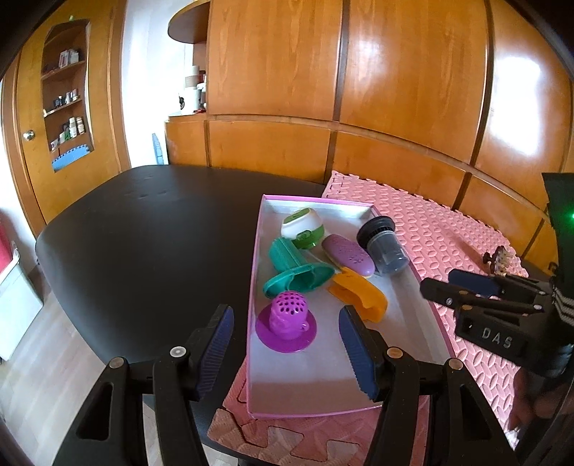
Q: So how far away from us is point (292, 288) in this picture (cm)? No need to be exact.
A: 22 centimetres, roughly.
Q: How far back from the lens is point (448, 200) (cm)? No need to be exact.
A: 47 centimetres from the camera.
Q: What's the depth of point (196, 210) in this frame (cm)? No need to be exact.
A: I'd estimate 42 centimetres.
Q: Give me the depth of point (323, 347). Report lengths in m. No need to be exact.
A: 0.19 metres.
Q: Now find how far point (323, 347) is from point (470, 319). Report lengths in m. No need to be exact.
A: About 0.13 metres.
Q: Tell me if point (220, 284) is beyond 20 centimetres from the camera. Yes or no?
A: Yes
